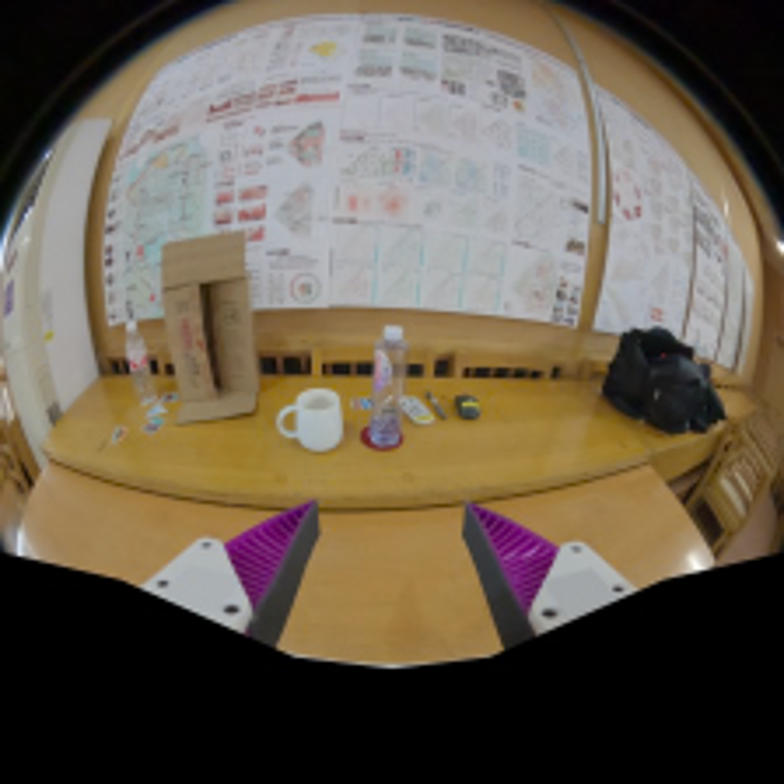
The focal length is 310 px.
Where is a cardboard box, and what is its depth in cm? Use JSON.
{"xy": [204, 281], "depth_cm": 55.4}
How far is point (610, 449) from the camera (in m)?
0.63
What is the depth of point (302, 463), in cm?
54.2
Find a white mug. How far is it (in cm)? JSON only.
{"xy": [320, 418], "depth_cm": 53.1}
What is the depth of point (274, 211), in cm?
66.2
